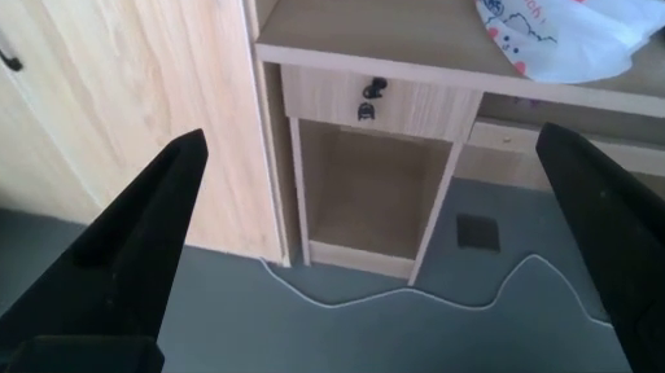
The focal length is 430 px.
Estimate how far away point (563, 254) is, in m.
1.12
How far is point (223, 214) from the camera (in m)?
0.91
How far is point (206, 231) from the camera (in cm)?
97.8
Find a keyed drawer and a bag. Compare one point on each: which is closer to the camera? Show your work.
Keyed drawer: at (410, 108), depth ≈ 62.2 cm
Bag: at (568, 23), depth ≈ 49.7 cm
Compare the depths: 49.7 < 62.2
Closer: bag
